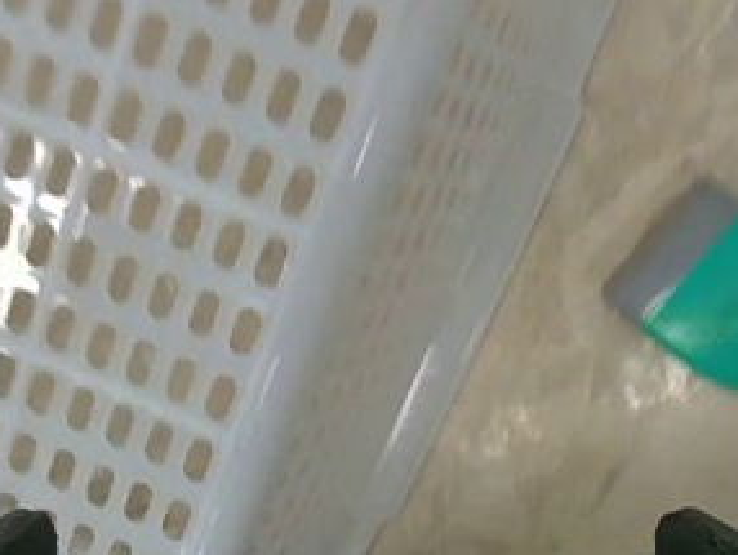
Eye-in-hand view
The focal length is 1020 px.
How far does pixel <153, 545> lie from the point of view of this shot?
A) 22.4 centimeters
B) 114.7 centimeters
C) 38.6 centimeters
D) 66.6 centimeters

A)

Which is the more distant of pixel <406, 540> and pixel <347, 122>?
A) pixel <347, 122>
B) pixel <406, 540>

B)

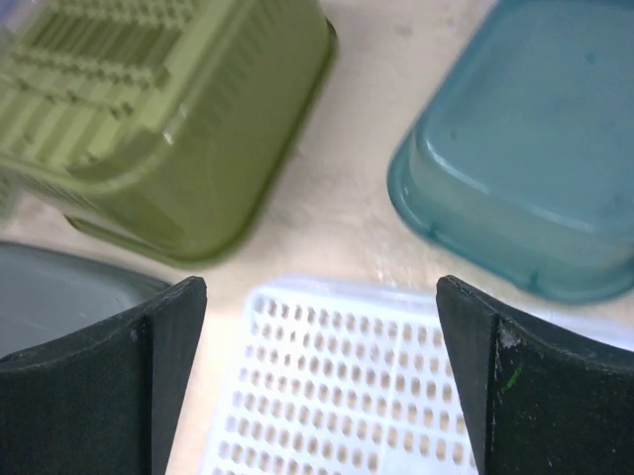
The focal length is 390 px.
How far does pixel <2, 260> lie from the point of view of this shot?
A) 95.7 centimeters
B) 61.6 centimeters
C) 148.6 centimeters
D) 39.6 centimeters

D)

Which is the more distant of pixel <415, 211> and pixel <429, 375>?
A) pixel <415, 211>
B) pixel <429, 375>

A)

